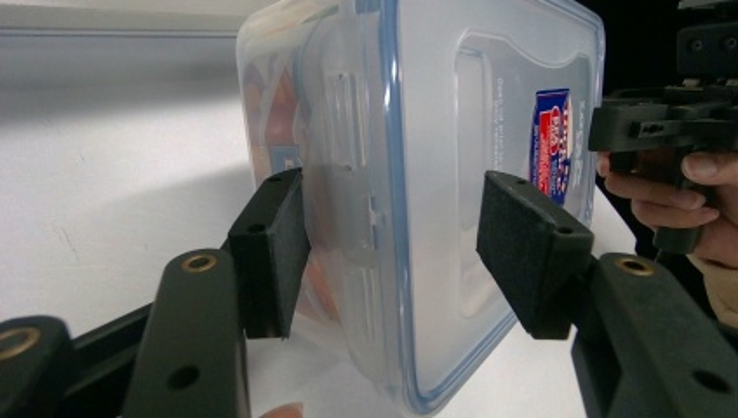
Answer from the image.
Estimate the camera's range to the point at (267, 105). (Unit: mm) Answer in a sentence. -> The distance from the camera to the point at (267, 105) is 116 mm.
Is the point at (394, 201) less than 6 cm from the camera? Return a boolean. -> false
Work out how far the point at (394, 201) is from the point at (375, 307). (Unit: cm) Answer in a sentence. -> The direct distance between the point at (394, 201) and the point at (375, 307) works out to 3 cm.
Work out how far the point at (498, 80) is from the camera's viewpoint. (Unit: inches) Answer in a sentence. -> From the viewpoint of this photo, the point at (498, 80) is 5 in away.
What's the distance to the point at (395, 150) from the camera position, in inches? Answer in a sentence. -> The camera sees the point at (395, 150) at a depth of 3 in.
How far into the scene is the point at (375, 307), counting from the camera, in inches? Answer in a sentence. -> The camera is separated from the point at (375, 307) by 4 in.
